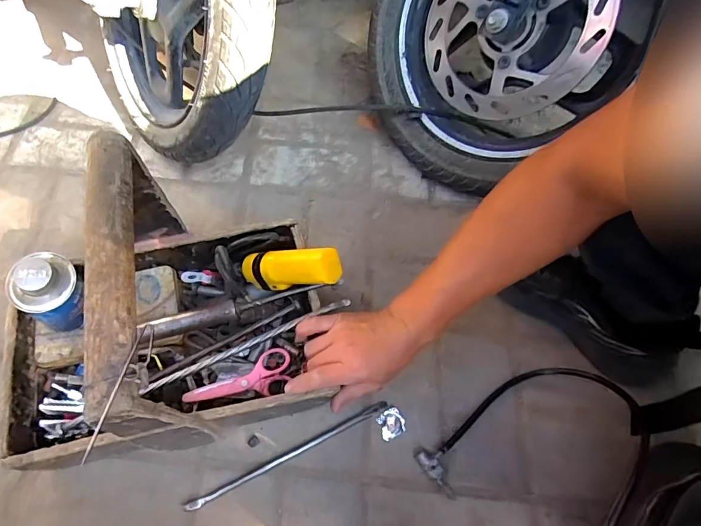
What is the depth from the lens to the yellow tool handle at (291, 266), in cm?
50.4
